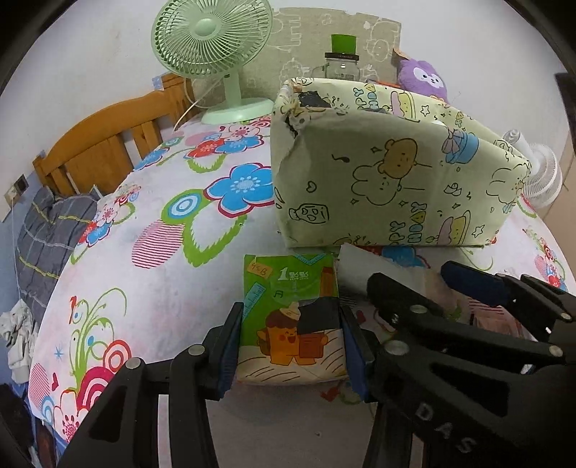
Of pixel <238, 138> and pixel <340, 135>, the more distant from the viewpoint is pixel <238, 138>.
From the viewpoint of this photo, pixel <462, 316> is 4.6 inches away.
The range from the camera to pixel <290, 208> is 4.9 inches.
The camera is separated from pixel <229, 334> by 3.5 inches.
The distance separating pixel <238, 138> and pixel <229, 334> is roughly 12.3 inches.
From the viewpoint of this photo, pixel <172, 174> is 9.9 inches away.
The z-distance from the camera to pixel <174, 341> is 4.6 inches.
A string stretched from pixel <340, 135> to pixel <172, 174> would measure 9.7 inches.
